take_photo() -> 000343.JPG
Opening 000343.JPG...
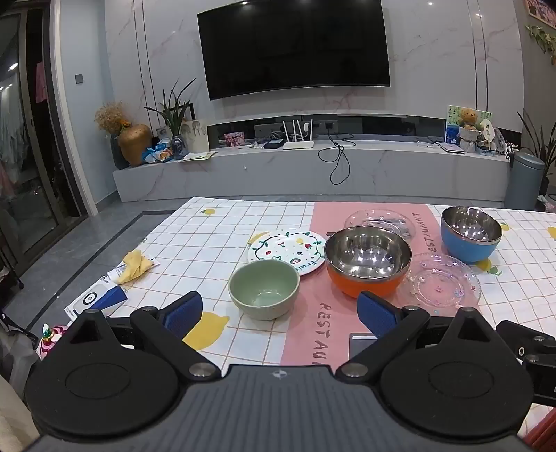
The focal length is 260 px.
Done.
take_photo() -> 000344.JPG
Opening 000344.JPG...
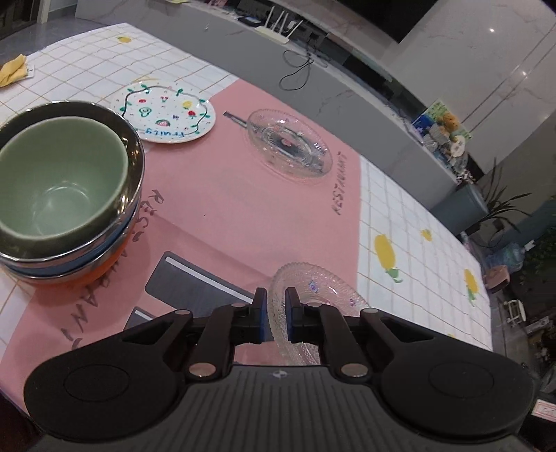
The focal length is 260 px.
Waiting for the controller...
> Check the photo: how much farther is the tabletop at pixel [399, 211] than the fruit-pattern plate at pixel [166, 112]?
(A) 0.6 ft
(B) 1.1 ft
A
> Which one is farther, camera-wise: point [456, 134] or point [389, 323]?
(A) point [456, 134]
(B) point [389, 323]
A
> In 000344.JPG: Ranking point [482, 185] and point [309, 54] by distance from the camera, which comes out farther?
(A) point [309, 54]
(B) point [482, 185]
B
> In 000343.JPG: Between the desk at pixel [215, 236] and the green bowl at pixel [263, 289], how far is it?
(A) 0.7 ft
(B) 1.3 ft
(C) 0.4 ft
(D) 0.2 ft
A
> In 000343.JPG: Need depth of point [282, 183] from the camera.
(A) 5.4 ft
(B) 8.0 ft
A
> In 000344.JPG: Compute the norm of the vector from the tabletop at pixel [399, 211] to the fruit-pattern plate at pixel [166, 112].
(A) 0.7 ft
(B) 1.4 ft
B
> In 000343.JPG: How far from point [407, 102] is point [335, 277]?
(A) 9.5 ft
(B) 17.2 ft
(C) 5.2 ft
C
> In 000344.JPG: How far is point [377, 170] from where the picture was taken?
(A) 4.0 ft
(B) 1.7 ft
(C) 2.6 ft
B
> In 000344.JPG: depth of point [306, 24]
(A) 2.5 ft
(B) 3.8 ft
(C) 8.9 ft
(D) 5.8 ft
B
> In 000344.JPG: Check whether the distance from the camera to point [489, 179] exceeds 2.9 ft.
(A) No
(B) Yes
B
